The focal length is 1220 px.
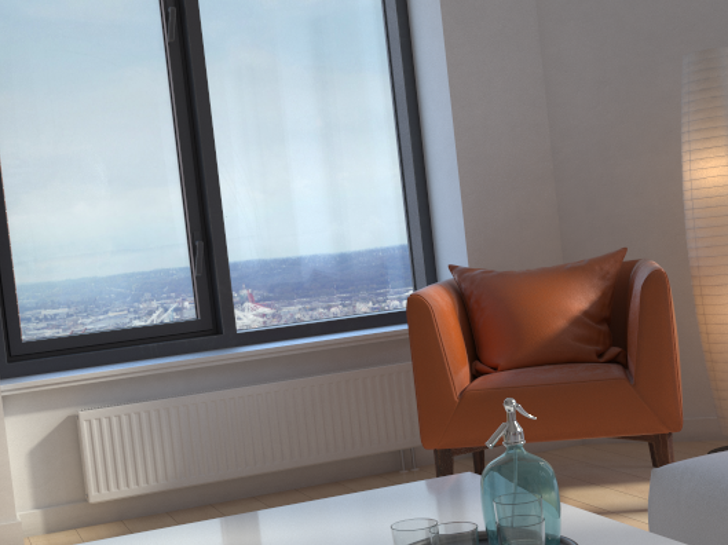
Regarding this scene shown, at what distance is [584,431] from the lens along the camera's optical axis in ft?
13.3

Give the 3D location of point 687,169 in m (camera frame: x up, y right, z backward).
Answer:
(0.38, 1.21, -4.62)

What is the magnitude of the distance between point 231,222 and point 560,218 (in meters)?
1.43

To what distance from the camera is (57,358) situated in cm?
490

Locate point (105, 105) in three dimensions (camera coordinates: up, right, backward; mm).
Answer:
(701, -1086, -5109)

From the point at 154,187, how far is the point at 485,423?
1.89 metres

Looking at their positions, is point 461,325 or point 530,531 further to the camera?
point 461,325

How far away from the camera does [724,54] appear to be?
452cm

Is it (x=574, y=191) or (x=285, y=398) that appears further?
(x=574, y=191)

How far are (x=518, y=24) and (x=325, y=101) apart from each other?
0.90 meters

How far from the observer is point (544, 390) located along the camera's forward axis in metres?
4.07

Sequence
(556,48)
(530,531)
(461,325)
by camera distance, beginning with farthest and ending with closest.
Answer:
(556,48) → (461,325) → (530,531)

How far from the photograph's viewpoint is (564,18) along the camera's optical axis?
17.2 ft

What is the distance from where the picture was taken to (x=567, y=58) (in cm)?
525

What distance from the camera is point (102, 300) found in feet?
16.7

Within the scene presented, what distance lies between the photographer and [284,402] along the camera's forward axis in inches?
194

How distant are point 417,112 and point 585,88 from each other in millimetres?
744

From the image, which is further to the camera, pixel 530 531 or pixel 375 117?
pixel 375 117

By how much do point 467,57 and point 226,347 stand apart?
159 cm

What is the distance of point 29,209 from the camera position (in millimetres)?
4995

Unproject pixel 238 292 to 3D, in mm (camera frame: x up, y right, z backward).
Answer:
(-87, -545, -5295)

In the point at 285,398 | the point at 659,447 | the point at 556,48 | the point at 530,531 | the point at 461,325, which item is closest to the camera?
the point at 530,531

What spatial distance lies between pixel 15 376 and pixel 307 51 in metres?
1.89
